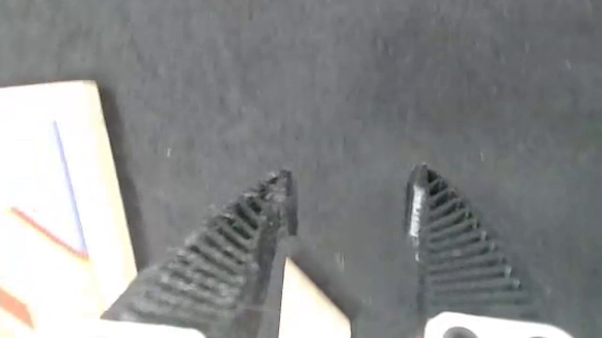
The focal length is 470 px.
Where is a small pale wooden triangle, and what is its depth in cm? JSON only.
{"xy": [315, 328], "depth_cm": 16.0}
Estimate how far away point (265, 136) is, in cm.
15.4
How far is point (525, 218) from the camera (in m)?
0.157
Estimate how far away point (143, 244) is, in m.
0.165
